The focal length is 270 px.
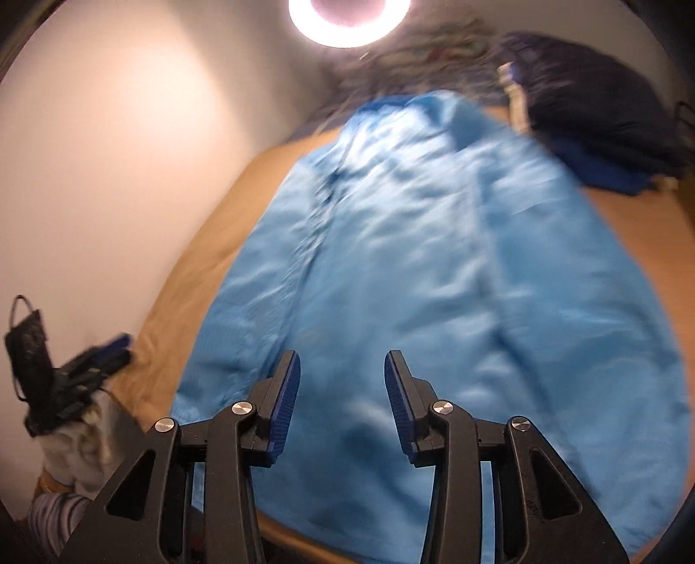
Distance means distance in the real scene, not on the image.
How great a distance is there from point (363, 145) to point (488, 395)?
0.506m

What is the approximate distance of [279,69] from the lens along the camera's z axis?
2.405ft

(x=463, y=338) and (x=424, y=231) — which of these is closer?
(x=463, y=338)

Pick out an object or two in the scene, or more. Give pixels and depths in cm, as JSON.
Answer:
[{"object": "tan blanket", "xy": [204, 269], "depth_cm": 47.5}, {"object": "large light-blue garment", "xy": [426, 278], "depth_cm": 27.1}]

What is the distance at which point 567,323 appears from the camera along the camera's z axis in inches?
6.93

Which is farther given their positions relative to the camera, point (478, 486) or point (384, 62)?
point (384, 62)

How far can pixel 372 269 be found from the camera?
30.4 centimetres

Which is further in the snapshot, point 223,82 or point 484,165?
point 223,82

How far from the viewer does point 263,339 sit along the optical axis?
0.310 meters

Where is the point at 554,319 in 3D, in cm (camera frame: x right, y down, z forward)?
(19.5, 2.8, 18.5)

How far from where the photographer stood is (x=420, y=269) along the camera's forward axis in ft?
0.920

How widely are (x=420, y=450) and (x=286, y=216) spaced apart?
0.424 m

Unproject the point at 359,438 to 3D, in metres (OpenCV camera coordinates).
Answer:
(0.017, 0.129, 0.204)

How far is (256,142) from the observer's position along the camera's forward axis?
0.735 m

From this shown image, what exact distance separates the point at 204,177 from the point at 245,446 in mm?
720

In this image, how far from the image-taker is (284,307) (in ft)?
1.062

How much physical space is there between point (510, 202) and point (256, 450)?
360 mm

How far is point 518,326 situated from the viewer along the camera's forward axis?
0.658 feet
